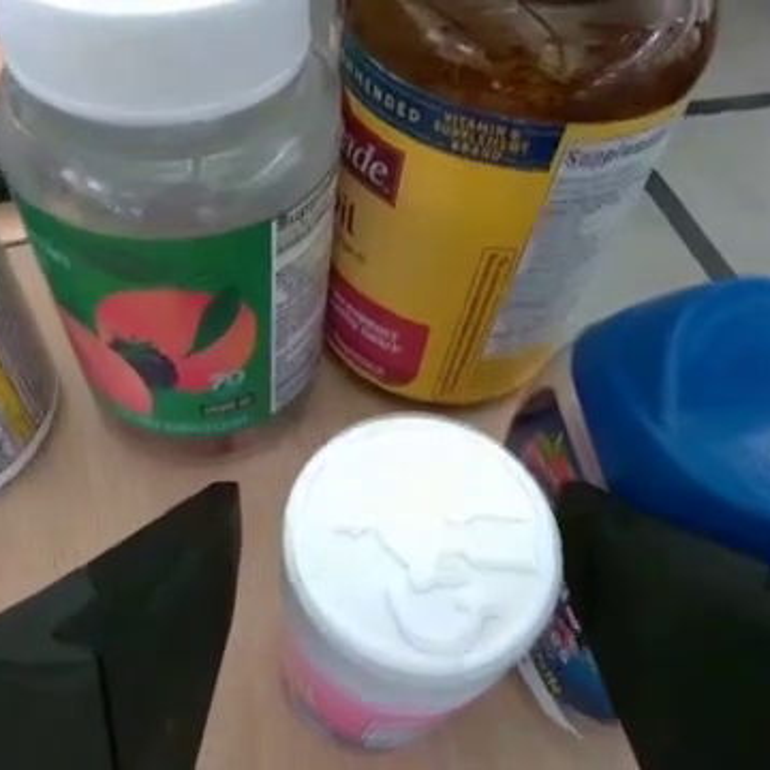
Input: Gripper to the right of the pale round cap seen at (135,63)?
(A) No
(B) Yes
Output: (B) Yes
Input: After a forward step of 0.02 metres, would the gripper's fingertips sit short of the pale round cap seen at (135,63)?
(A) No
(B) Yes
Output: (A) No
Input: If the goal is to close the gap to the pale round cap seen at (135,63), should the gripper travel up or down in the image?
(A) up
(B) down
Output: (A) up
